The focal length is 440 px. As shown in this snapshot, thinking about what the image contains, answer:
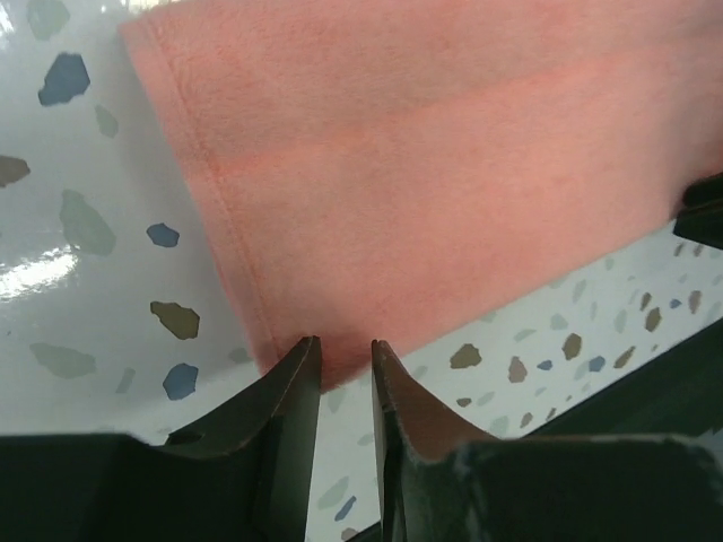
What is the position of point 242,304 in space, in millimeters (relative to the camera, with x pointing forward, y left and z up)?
(153, 44, -10)

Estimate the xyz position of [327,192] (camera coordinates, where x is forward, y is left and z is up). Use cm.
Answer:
(15.0, 1.4, 2.8)

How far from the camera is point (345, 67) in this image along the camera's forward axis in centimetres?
13.9

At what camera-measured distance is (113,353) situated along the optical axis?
0.15 metres

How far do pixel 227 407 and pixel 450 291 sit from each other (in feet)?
0.39

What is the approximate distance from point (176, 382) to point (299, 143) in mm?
98

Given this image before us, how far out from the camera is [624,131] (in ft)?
0.64

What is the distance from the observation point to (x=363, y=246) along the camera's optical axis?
0.16 metres

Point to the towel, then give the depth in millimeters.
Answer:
(430, 169), 164 millimeters

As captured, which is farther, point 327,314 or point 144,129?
point 327,314

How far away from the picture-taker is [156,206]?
0.454 ft

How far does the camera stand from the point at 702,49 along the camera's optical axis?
7.77 inches

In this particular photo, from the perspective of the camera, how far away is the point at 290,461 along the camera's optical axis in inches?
3.87

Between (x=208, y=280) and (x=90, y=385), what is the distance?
5.4 cm

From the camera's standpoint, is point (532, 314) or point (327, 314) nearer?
point (327, 314)

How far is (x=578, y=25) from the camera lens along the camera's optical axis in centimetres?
16.8

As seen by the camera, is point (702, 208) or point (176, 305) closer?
point (176, 305)

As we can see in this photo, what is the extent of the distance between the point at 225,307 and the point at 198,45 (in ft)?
0.28
